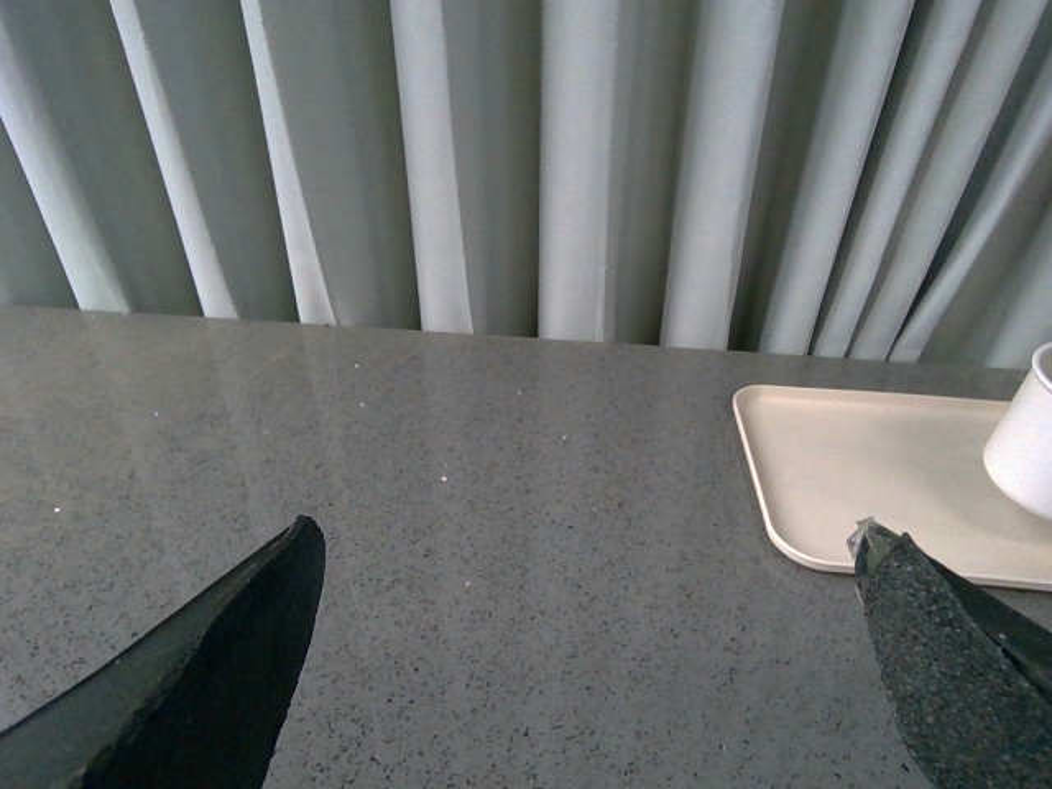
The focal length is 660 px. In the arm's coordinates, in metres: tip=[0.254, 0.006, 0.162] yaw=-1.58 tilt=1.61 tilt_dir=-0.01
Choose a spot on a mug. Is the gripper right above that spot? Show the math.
Mug: pixel (1028, 434)
Going straight down, the gripper lands: below the image
Gap right in the image ~ 0.288 m
Gap up in the image ~ 0.247 m
Image right, in the arm's axes = (cos(yaw), sin(yaw)) = (cos(-1.58), sin(-1.58)) = (-0.009, -1.000)
Image up, in the arm's axes = (-sin(yaw), cos(yaw)) = (1.000, -0.009)
Move = gap right * image right + gap up * image up = 0.288 * (-0.009, -1.000) + 0.247 * (1.000, -0.009) = (0.244, -0.290) m
New position = tip + move = (0.254, 0.006) + (0.244, -0.290) = (0.498, -0.284) m
Distance to move = sqrt(0.244**2 + (-0.290)**2) = 0.379 m
Lined up (within 0.02 m)? 0.379 >= 0.02, so no
